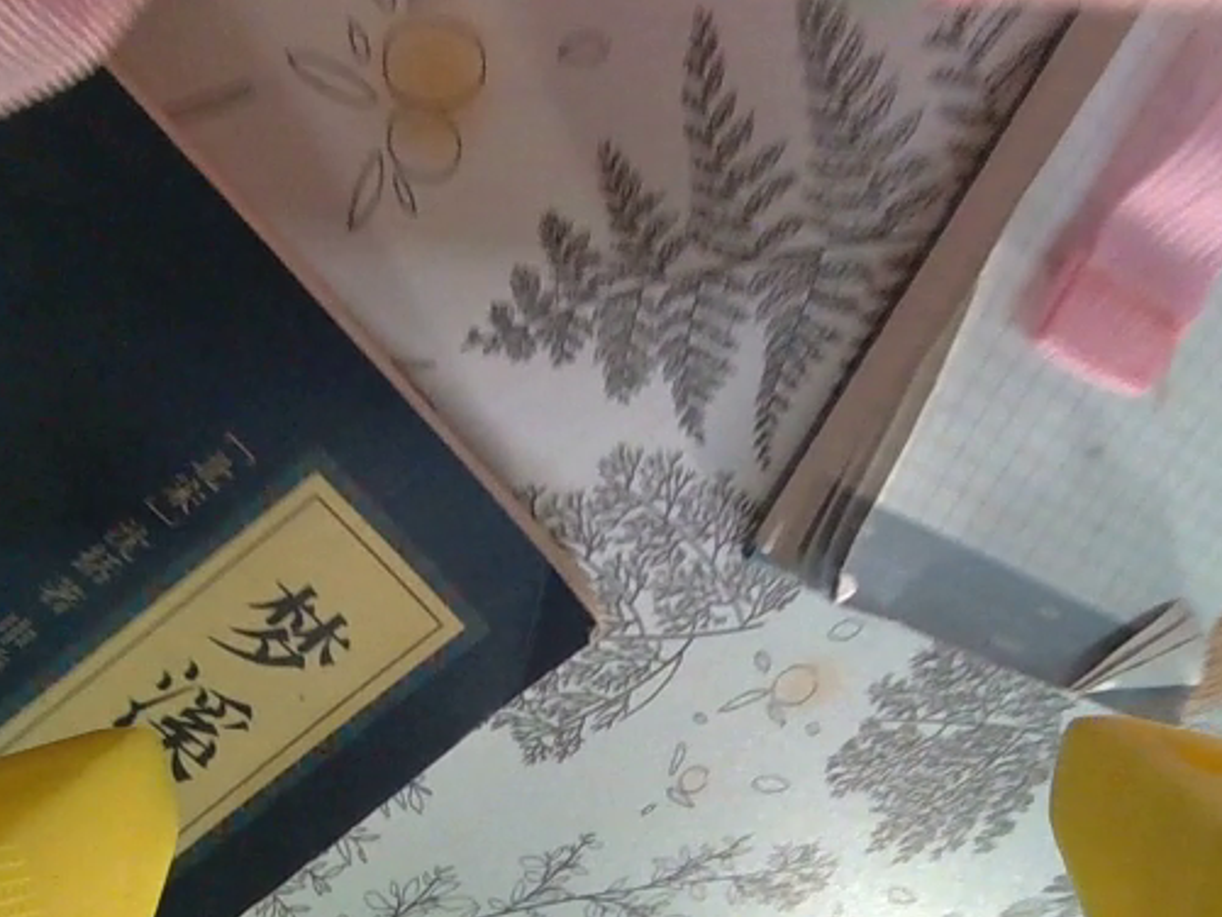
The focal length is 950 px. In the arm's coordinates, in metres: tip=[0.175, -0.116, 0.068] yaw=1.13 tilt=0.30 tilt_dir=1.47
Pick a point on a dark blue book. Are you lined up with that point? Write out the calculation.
Dark blue book: pixel (52, 442)
Spot straight below the gripper: (524, 572)
Gap right in the picture: about -0.056 m
Gap up in the picture: about 0.025 m
Picture right, in the arm's axes = (cos(yaw), sin(yaw)) = (cos(1.13), sin(1.13)) = (0.427, 0.904)
Picture up, in the arm's axes = (-sin(yaw), cos(yaw)) = (-0.904, 0.427)
Move = gap right * picture right + gap up * picture up = -0.056 * (0.427, 0.904) + 0.025 * (-0.904, 0.427) = (-0.047, -0.040) m
Goal = tip + move = (0.175, -0.116) + (-0.047, -0.040) = (0.128, -0.156) m
Length of the move = sqrt((-0.047)^2 + (-0.040)^2) = 0.062 m
Lined up (within 0.02 m)? 0.062 >= 0.02, so no
